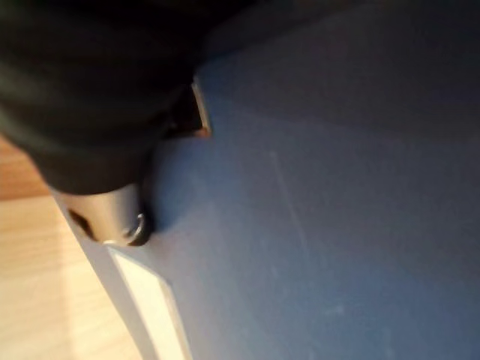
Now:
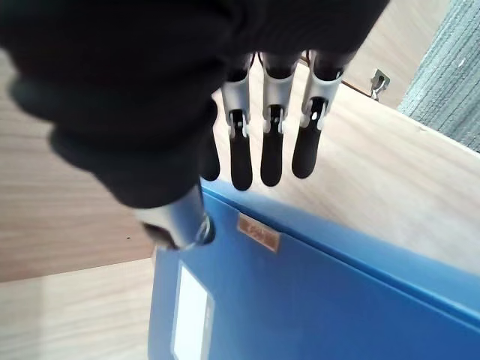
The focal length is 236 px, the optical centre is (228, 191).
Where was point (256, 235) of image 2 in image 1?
moved
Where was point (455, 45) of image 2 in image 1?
out of view
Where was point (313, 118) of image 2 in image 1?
moved
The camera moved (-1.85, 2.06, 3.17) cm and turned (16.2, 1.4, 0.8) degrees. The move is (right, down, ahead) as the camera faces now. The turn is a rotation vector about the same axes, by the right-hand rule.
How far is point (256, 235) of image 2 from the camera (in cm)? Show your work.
Match in image 1: it moved, so can't triangulate
Depth by eye ≈ 13.9 cm
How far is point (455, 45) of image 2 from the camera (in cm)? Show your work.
Match in image 1: out of view, so can't triangulate
Depth by eye ≈ 59.9 cm
